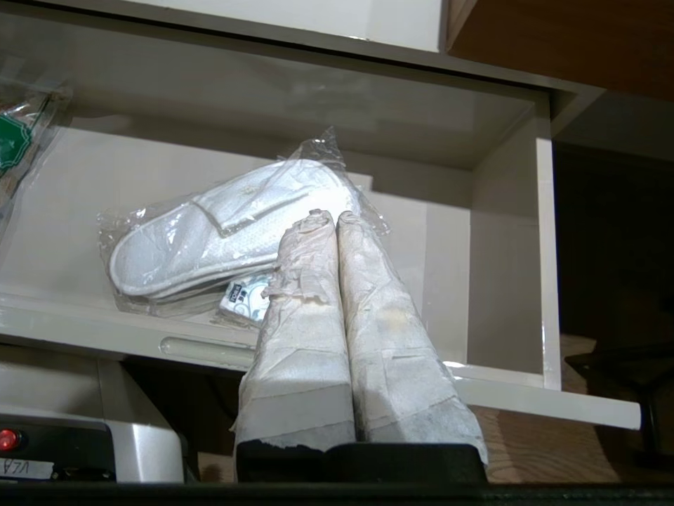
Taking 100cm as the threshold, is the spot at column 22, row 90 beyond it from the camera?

No.

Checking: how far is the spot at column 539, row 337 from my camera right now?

Estimated at 40.2cm.

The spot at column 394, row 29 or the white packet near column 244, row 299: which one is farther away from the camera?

I think the white packet near column 244, row 299.

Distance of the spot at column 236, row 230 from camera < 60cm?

Yes.

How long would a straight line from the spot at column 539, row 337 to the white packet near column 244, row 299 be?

27.6cm or so.

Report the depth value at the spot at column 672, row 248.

Looks like 106.4cm.

